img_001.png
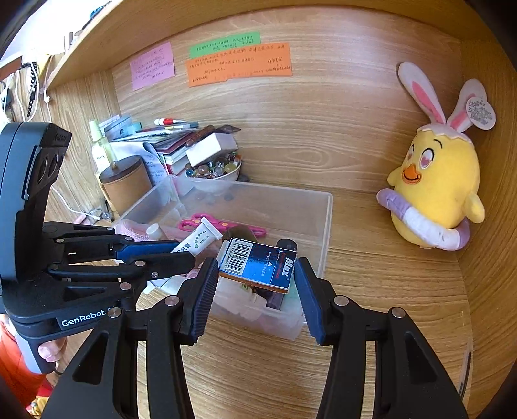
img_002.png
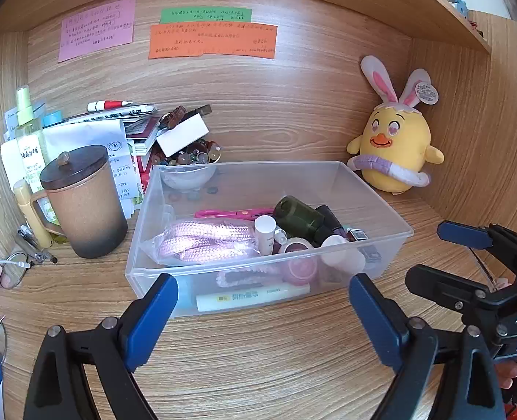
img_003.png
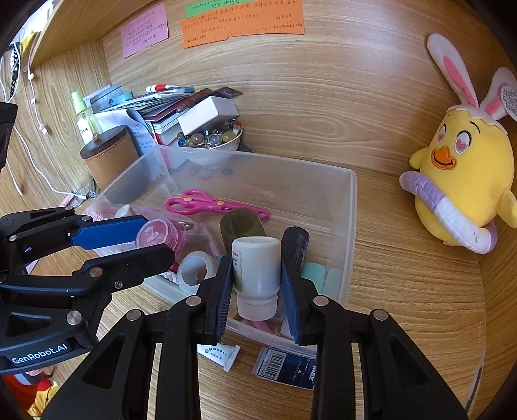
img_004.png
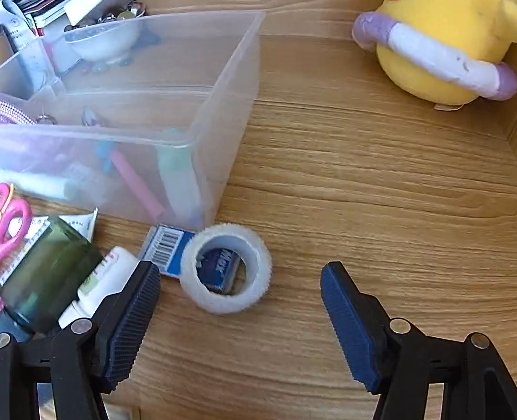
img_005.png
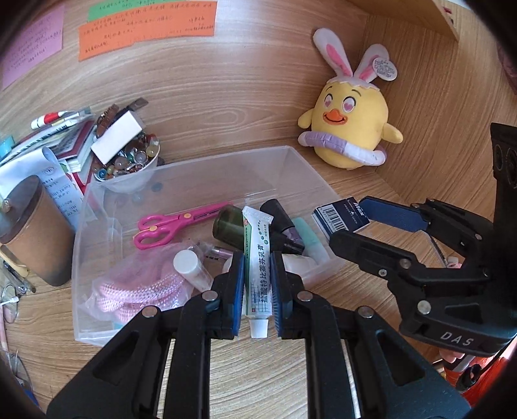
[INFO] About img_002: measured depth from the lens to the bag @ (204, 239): 5.7 in
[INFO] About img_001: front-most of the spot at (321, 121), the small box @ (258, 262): The small box @ (258, 262)
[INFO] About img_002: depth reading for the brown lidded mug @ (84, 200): 7.0 in
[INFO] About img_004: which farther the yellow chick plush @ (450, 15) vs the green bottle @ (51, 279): The yellow chick plush
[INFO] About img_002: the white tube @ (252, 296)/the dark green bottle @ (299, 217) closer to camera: The white tube
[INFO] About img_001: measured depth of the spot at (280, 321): 5.6 in
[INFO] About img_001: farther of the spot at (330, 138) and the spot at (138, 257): The spot at (330, 138)
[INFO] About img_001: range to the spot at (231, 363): 6.1 in
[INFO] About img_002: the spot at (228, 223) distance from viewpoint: 6.1 in
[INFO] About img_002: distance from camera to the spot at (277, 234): 8.8 in
